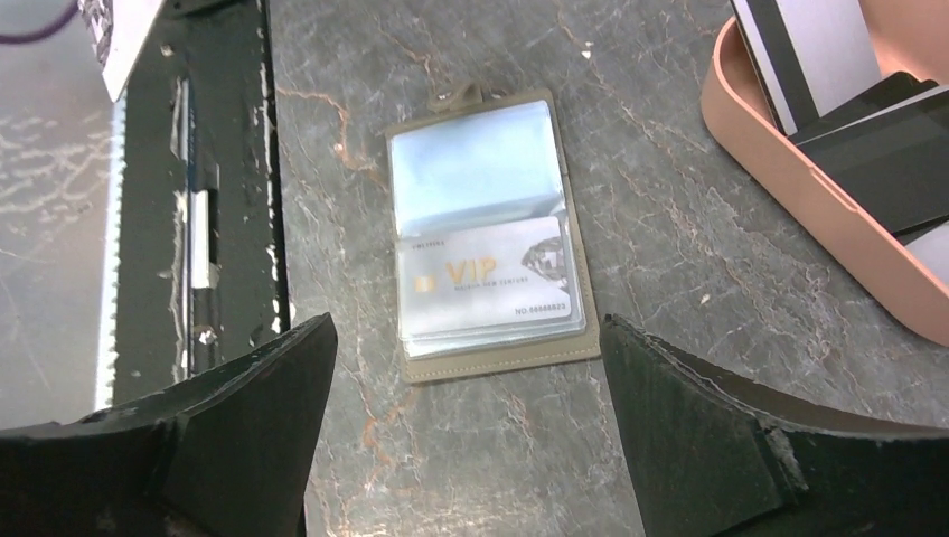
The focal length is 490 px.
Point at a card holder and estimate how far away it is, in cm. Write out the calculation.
Position in the image: (486, 228)
Edges: (394, 240), (575, 216)
Span in the image = √((575 − 394)² + (240 − 216)²) = 183 px
Real span ≈ 10.1 cm
Depth = focal length × real span / span in the image = 490 × 10.1 / 183 = 27.0 cm
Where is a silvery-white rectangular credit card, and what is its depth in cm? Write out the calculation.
Position in the image: (482, 274)
Edges: (399, 289), (566, 265)
Span in the image = √((566 − 399)² + (289 − 265)²) = 169 px
Real span ≈ 9.0 cm
Depth = focal length × real span / span in the image = 490 × 9.0 / 169 = 26.1 cm
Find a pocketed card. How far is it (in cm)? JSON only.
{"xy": [898, 86], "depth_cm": 24.0}
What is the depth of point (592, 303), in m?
0.246
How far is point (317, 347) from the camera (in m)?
0.130
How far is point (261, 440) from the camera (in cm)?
9.6
